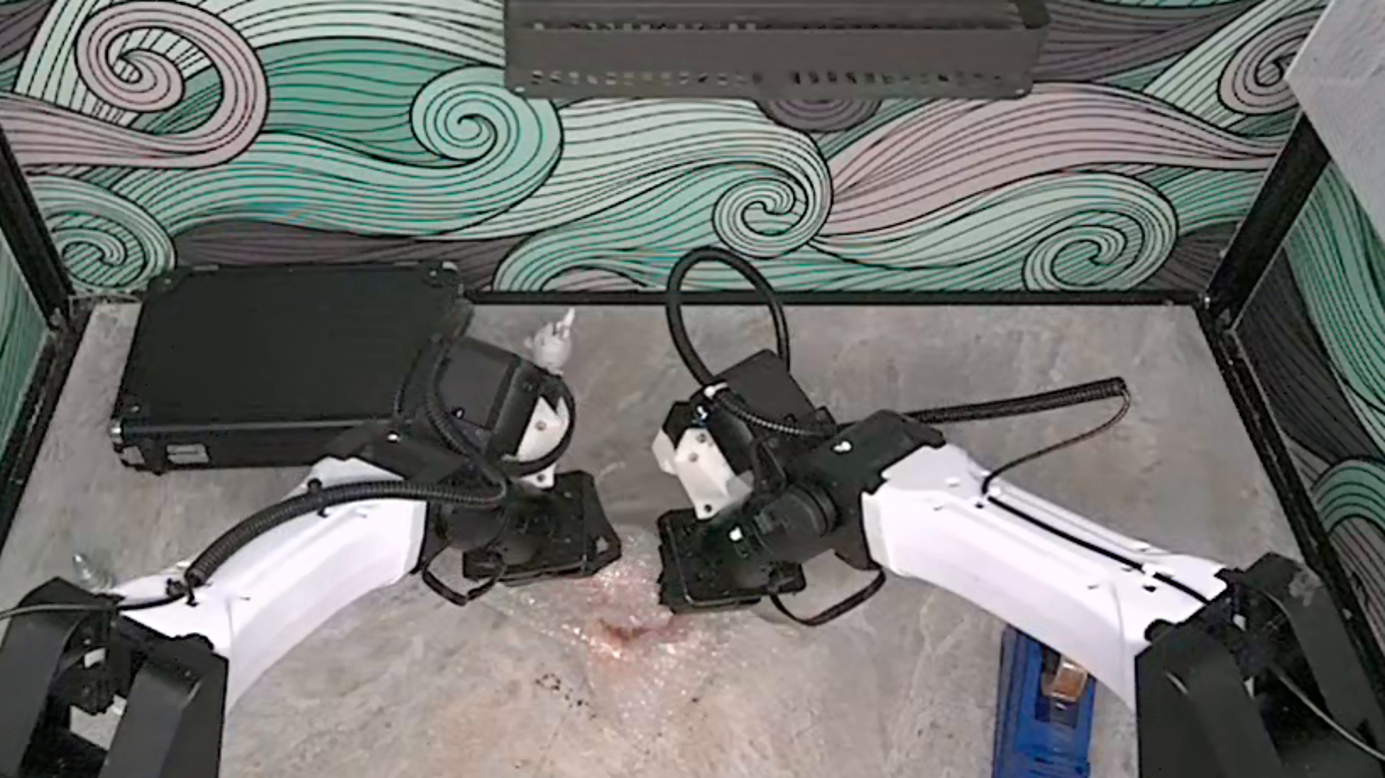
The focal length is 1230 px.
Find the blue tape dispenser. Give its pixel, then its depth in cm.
(1040, 760), 85.8 cm
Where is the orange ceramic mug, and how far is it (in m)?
(618, 630), 0.882 m
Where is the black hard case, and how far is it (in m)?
(242, 344), 1.134 m
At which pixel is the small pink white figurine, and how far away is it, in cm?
(550, 345), 109.8 cm
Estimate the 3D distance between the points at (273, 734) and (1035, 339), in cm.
79.7
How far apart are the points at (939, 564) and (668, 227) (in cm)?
64.9
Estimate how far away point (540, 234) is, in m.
1.214
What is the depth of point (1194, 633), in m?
0.505
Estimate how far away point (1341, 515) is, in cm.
110.3
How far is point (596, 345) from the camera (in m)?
1.189
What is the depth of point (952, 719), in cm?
94.5
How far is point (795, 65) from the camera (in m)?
0.938
